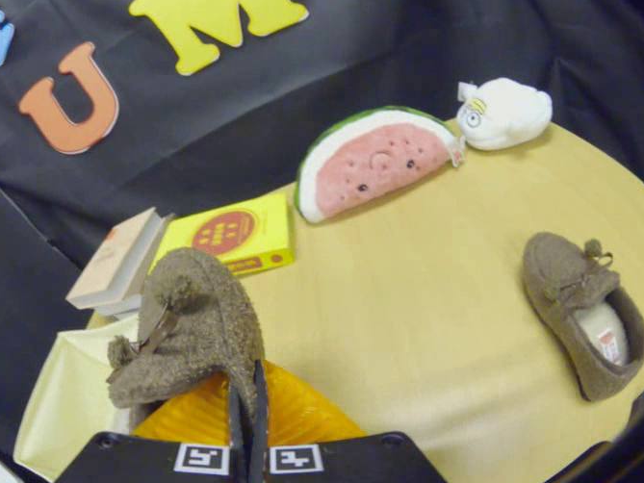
How far is the spot at pixel column 195, row 49 located from the spot at pixel column 345, row 46? [inches] A rough figure will do. Don't use digits.
=> Fourteen inches
How far is the spot at pixel column 288, row 279 located from the spot at pixel column 67, row 96? [inches] A rough figure will do. Don't use digits.
=> Thirty-two inches
How far is the spot at pixel column 461, row 80 located from the spot at pixel column 395, row 421? [inches] A rough figure will do. Don't use digits.
=> Thirty-five inches
Relative to the camera, is the spot at pixel column 496, row 238 farther off than the spot at pixel column 395, row 421? Reply YES or NO.
=> YES
the spot at pixel column 345, row 46 or the spot at pixel column 288, row 279 nearer to camera
=> The spot at pixel column 288, row 279
Quick one: the spot at pixel column 461, row 80 nearer the lens than the spot at pixel column 195, row 49? Reply YES or NO.
=> NO
What's the camera's distance to the spot at pixel column 67, row 96? [inches] A rough figure will do. Don't use digits.
=> Twenty-one inches
